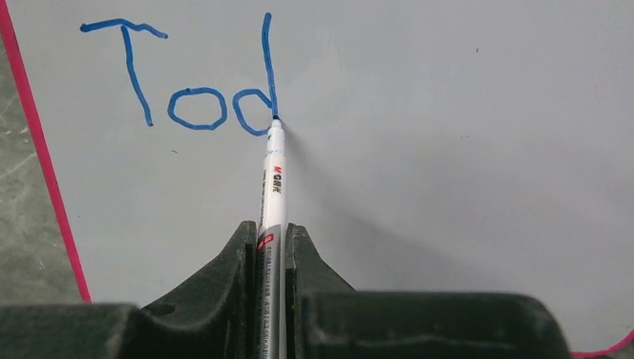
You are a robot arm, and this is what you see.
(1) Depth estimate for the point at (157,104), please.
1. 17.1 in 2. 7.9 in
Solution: 2
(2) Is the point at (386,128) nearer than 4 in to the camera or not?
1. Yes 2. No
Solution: 2
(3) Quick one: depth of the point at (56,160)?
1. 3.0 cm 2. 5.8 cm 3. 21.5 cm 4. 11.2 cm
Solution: 3
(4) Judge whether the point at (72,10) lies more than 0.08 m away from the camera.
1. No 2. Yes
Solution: 2
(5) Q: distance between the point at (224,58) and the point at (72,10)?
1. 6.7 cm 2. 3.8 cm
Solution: 1
